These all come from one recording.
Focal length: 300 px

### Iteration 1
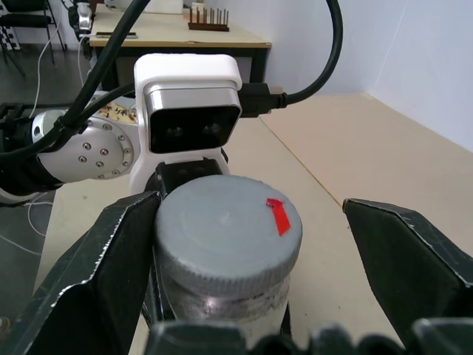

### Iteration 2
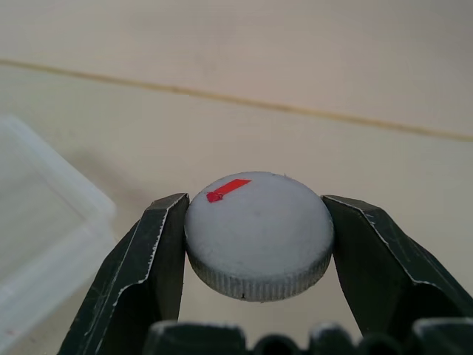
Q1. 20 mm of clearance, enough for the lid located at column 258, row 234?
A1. No.

